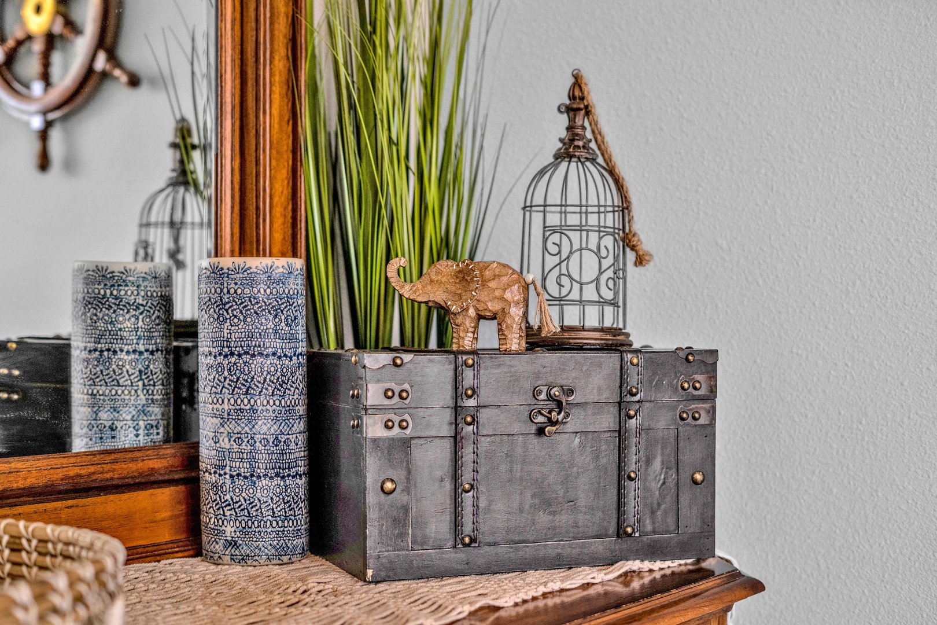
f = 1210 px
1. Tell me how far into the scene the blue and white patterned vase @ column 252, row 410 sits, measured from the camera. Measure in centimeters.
Depth: 114.6 centimeters.
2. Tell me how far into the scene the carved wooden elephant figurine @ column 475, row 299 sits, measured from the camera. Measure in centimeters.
Depth: 119.6 centimeters.
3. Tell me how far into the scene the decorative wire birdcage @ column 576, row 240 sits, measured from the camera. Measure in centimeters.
Depth: 152.3 centimeters.
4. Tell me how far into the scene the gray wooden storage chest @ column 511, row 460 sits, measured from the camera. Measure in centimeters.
Depth: 114.4 centimeters.
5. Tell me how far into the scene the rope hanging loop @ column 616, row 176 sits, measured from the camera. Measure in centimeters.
Depth: 132.9 centimeters.
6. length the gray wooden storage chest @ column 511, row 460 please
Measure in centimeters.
Roughly 38.3 centimeters.
